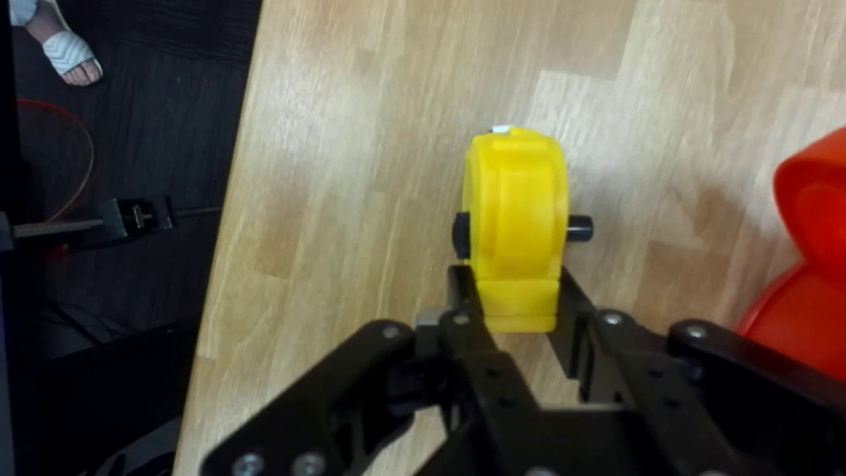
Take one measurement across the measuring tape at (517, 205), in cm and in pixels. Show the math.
Physical size ≈ 6.7 cm
Edge pixels: (516, 332), (521, 127)
Size in pixels = √((521 − 516)² + (332 − 127)²) = 205 px
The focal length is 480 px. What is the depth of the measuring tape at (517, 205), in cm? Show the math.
Depth = focal length × physical size ÷ size in pixels = 480 × 6.7 ÷ 205 = 15.7 cm
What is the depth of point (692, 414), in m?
0.085
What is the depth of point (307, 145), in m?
0.205
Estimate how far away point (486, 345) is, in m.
0.114
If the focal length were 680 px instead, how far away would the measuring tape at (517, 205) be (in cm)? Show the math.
Depth = focal length × physical size ÷ size in pixels = 680 × 6.7 ÷ 205 = 22.2 cm
